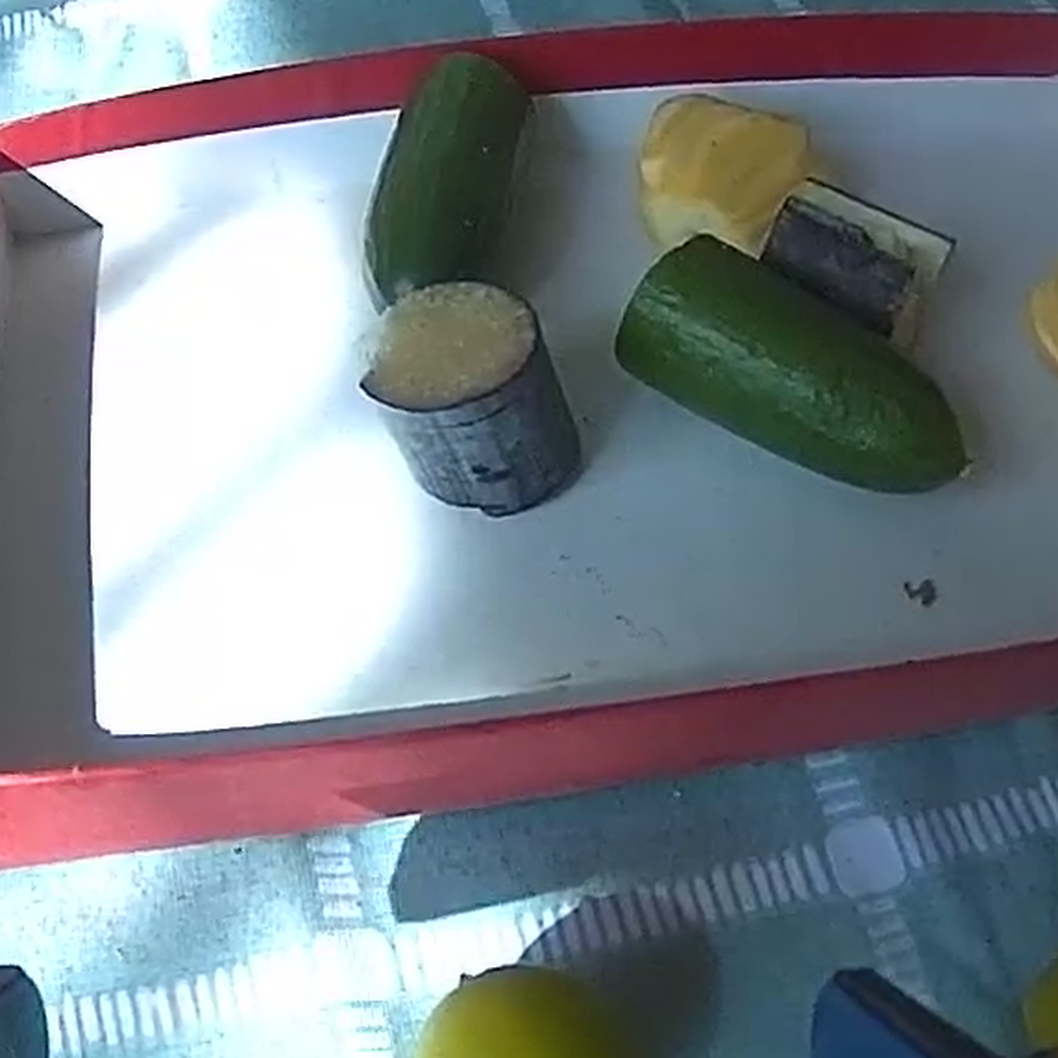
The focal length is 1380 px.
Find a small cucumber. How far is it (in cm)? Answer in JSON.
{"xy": [716, 332], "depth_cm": 26.0}
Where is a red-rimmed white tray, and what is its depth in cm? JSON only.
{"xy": [182, 590], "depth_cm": 26.6}
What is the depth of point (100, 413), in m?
0.295
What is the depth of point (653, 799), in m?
0.242
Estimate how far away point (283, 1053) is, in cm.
21.8
